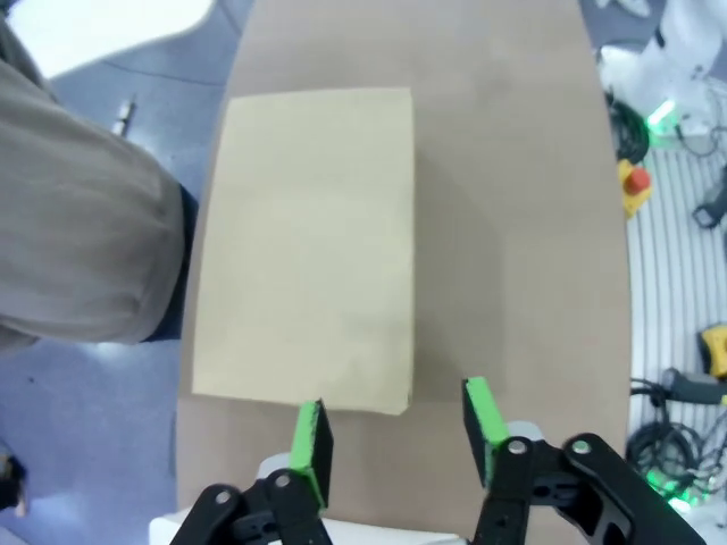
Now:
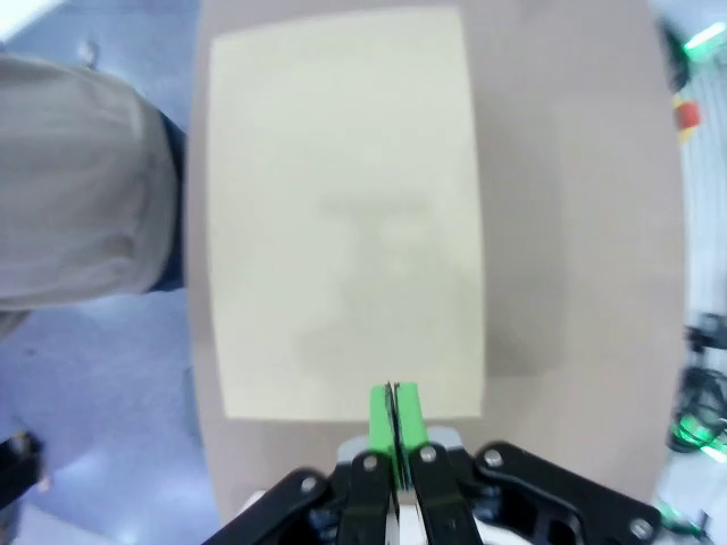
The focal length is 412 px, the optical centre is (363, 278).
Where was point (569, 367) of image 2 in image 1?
[510, 399]
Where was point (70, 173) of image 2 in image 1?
[103, 192]
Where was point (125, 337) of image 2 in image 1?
[122, 382]
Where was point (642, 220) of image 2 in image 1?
[581, 269]
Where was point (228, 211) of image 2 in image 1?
[222, 228]
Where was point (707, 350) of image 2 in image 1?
[669, 403]
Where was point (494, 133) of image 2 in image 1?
[447, 193]
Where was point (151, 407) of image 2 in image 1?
[137, 452]
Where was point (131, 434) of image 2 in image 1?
[113, 476]
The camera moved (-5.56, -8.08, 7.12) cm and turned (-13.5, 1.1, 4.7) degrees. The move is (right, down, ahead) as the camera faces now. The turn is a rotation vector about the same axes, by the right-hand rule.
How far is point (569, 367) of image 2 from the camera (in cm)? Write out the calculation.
Match in image 1: (510, 399)
Lens distortion: too large to triangulate
Estimated depth ≈ 41.6 cm
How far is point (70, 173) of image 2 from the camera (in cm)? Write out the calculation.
Match in image 1: (103, 192)
Lens distortion: too large to triangulate
Estimated depth ≈ 37.2 cm
